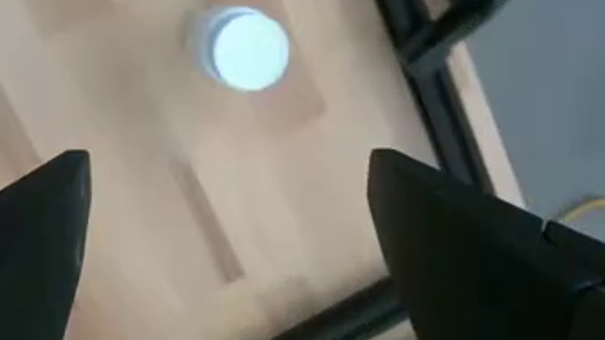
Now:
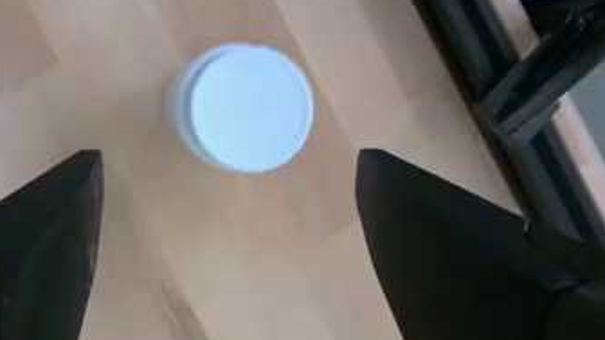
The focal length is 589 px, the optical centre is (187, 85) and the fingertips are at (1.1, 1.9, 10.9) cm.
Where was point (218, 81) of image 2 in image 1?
[234, 37]
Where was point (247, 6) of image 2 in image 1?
out of view
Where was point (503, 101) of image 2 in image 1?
[415, 49]
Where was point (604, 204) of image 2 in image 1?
[475, 121]
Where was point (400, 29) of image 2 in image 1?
out of view
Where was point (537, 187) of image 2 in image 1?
[432, 106]
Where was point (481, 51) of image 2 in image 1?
[405, 12]
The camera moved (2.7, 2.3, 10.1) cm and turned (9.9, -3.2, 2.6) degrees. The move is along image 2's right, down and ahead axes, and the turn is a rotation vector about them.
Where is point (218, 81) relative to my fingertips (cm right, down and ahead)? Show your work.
Same point in image 1: (234, 37)
Lens distortion: small
Without the rotation = (234, 37) rotated by (-9.9, 3.2, -2.6) degrees = (267, 136)
Disparity in y = 136 - 81 = 55 px
Pixels from centre = 136 - 85 = 51 px
Depth = (focal length · move down - pixels from centre · move ahead) / disparity = (589 · 2.3 - 51 · 10.1) / 55 = (1354.7 - 515.1) / 55 = 839.6 / 55 = 15.3 cm
Right of the camera = (x - centre x) · depth / focal length = (218 - 187) · 15.3 / 589 = 0.8 cm
Down from the camera = (y - centre y) · depth / focal length = (81 - 85) · 15.3 / 589 = -0.1 cm
Offset = (right, down, depth) - fingertips = (0.8, -0.1, 15.3) - (1.1, 1.9, 10.9) = (-0.3, -2.0, 4.4) cm
Between the fingers? no
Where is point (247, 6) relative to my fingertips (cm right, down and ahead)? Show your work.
Same point in image 1: out of view, so can't triangulate
Depth ≈ 23.9 cm
Right of the camera = (x - centre x) · depth / focal length = (247 - 187) · 23.9 / 589 = 2.4 cm
Down from the camera = (y - centre y) · depth / focal length = (6 - 85) · 23.9 / 589 = -3.2 cm
Offset = (right, down, depth) - fingertips = (2.4, -3.2, 23.9) - (1.1, 1.9, 10.9) = (1.3, -5.1, 13.0) cm
Between the fingers? no
